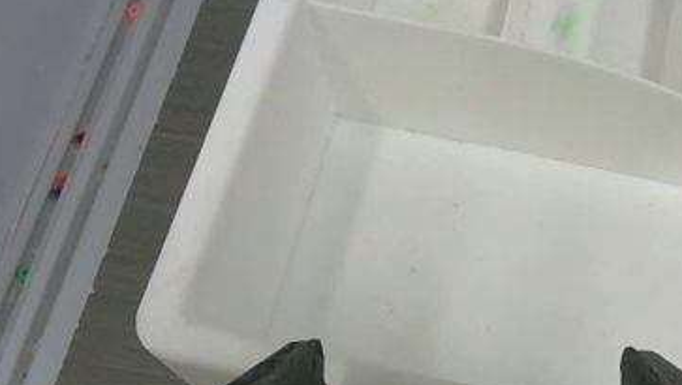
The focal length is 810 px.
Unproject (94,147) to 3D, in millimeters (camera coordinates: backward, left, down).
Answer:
(-557, 153, -27)

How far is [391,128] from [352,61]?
1.33 inches

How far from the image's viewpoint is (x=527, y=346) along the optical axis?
225mm

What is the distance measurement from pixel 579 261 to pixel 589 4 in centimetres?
9.4

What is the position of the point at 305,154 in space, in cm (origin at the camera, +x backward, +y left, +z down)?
(-24.1, 0.9, -1.0)

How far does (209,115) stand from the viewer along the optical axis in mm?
519

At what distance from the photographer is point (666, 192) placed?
23.8 centimetres

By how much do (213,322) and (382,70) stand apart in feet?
0.28

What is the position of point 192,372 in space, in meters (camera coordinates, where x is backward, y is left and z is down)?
(-0.183, 0.032, 0.040)

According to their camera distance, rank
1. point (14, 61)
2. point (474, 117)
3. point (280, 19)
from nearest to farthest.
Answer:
point (280, 19)
point (474, 117)
point (14, 61)

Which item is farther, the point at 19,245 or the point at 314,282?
the point at 19,245

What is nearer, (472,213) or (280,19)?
(280,19)

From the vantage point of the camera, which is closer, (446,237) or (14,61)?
(446,237)

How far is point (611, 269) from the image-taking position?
9.09 inches

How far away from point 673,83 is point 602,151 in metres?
0.03

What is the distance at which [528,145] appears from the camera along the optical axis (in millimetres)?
245

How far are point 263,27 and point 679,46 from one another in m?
0.12

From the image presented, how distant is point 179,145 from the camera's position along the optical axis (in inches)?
20.19

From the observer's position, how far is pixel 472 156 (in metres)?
0.25

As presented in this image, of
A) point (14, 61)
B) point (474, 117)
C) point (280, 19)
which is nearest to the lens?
point (280, 19)

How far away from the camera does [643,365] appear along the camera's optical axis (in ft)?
0.40

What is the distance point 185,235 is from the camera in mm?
185
